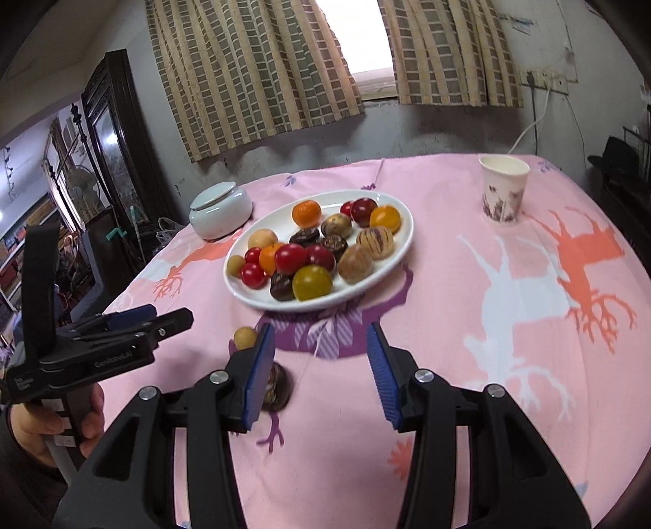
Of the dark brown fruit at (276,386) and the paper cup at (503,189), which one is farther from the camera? the paper cup
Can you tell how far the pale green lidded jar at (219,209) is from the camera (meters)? about 0.442 m
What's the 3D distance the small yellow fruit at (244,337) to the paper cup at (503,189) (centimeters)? about 33.6 cm
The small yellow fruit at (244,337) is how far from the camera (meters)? about 0.230 m
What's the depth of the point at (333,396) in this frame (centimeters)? about 18.2 cm
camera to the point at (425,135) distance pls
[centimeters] about 84.0 cm
